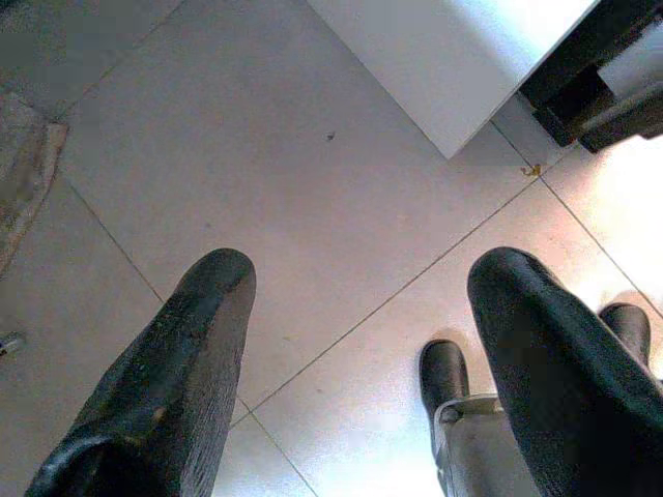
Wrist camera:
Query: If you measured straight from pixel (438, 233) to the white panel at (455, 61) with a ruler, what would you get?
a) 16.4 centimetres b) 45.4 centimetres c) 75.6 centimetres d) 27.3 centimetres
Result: d)
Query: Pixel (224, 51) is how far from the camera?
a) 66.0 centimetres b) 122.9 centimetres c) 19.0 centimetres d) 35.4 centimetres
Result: a)
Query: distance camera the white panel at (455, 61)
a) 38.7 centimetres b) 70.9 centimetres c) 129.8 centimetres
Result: a)
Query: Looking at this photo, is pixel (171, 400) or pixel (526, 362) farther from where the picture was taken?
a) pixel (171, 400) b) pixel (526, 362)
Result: b)
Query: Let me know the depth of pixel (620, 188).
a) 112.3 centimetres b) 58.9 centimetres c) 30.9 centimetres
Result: b)
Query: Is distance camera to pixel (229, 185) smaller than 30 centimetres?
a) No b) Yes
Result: a)
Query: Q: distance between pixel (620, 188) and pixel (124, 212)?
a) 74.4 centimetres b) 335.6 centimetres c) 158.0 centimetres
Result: a)
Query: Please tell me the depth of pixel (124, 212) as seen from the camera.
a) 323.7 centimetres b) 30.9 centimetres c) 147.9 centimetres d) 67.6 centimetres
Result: d)
